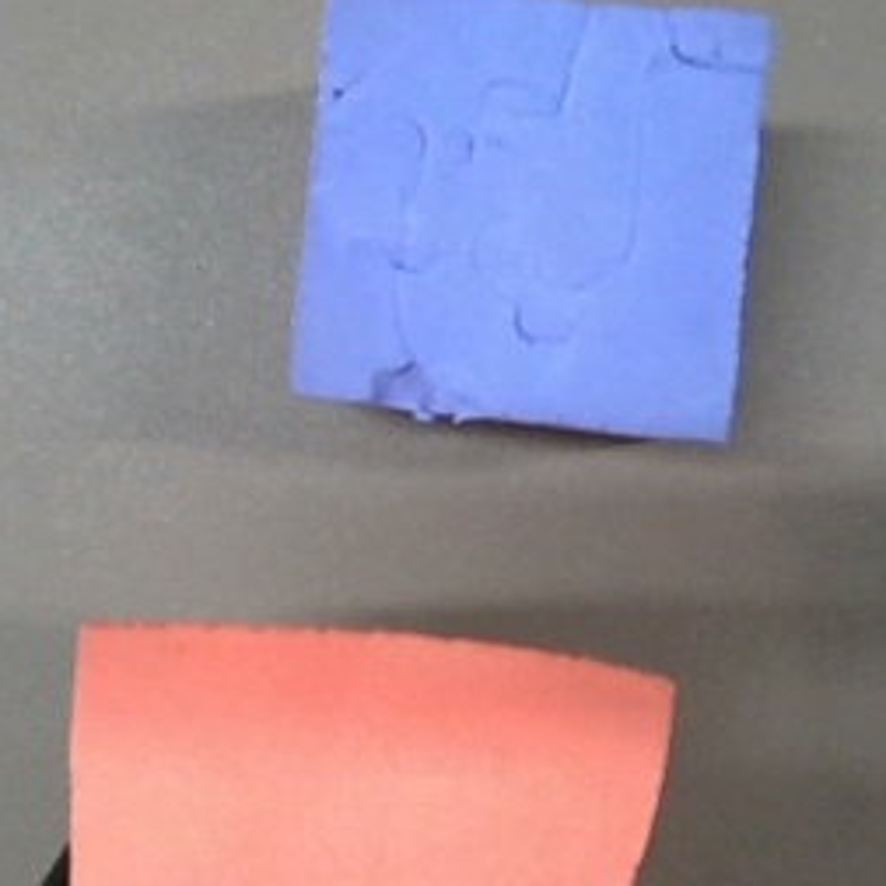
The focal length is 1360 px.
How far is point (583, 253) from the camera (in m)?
0.186
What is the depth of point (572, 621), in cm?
24.6
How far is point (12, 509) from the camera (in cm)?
25.0
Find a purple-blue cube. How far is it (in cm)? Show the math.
Position in the image: (537, 159)
Opposite edges: (311, 190), (747, 230)
Apparent size = sqrt((747 - 311)^2 + (230 - 190)^2) = 438 px
Physical size: about 6.0 cm
Distance = focal length * physical size / apparent size = 1360 * 6.0 / 438 = 18.6 cm
